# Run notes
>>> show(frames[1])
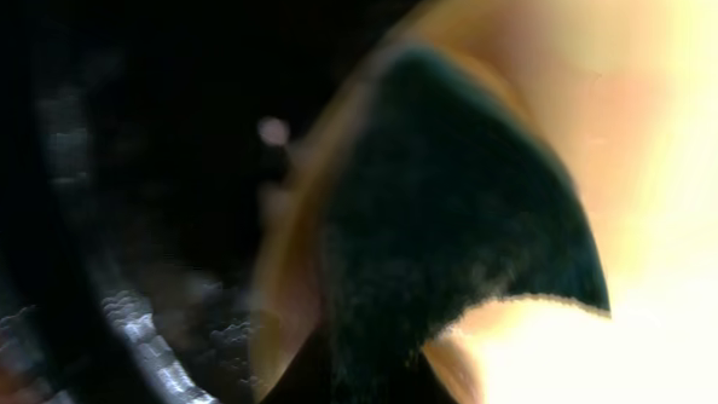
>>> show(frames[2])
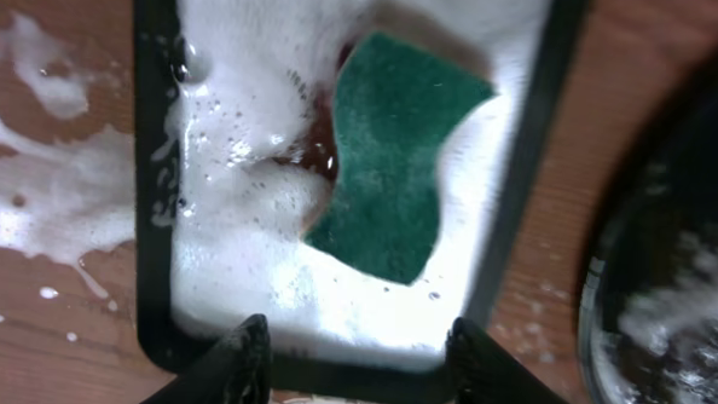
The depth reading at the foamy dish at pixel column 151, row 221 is 8 inches.
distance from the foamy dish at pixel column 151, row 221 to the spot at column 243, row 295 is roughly 3 inches
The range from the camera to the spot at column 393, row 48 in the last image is 7 inches.
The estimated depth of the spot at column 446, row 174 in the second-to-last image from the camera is 3 inches.
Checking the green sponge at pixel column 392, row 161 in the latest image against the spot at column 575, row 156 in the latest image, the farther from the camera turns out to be the spot at column 575, row 156 in the latest image.
